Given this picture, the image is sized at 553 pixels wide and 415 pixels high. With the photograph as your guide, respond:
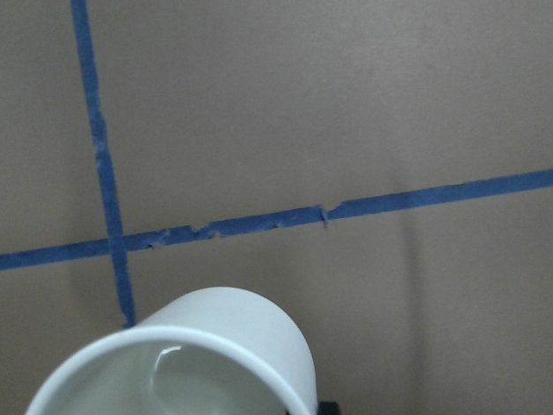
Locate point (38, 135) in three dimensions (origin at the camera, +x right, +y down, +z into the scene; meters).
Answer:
(-0.141, -0.043, 0.241)

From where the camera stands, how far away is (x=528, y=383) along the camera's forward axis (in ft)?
0.734

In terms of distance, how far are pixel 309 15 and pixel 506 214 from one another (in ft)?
0.519

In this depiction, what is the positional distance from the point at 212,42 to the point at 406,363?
0.214 metres

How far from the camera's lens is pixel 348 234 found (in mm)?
230

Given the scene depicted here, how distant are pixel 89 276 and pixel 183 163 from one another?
86mm

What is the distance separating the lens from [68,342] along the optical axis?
9.37 inches

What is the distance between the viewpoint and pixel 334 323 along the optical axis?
230mm

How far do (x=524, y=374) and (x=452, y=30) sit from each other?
19.6 centimetres

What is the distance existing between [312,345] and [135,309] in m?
0.104

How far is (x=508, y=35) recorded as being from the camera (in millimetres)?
227

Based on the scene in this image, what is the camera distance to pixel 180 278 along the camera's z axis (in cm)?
23.5

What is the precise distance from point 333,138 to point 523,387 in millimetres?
174

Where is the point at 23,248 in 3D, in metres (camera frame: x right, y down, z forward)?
(-0.150, 0.024, 0.240)

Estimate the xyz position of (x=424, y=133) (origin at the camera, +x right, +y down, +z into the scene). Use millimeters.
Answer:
(83, -42, 229)

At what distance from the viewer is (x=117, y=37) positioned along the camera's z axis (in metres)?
0.239

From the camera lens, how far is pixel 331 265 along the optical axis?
0.230 meters

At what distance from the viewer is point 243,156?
23.4cm
